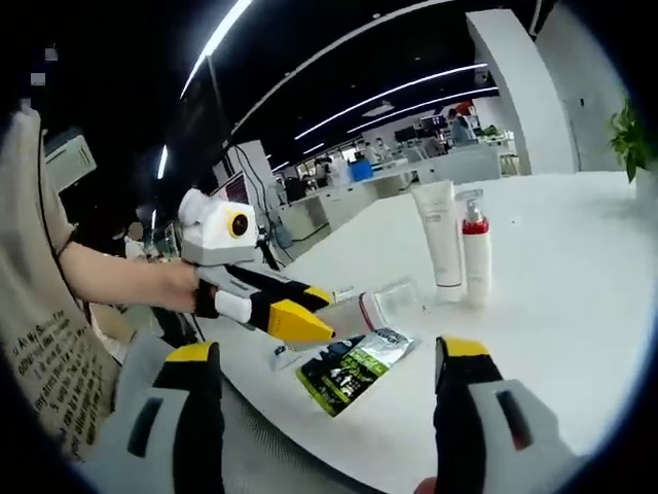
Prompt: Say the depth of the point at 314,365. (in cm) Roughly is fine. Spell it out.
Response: Twenty-nine centimetres

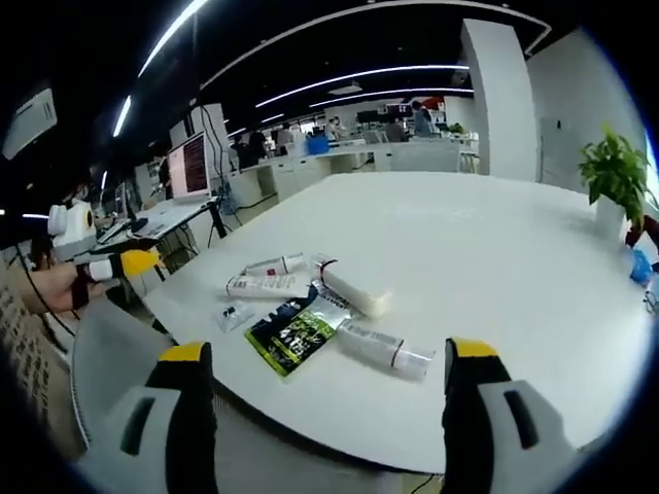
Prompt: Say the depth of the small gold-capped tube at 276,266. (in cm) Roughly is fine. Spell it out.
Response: Forty-two centimetres

